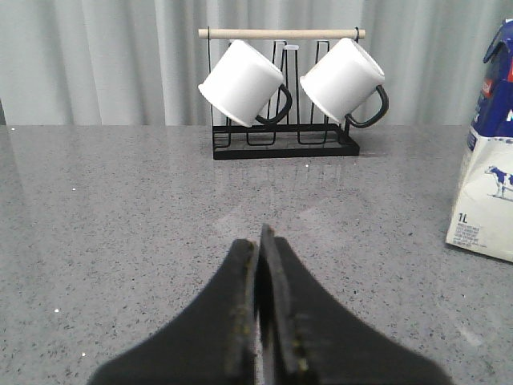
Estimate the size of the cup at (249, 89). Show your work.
Actual size ≈ 12.6 cm
Opposite edges: (217, 64), (284, 116)
Size in the image = √((284 − 217)² + (116 − 64)²) = 85 px
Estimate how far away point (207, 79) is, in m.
0.544
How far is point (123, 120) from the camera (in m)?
0.751
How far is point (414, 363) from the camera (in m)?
0.060
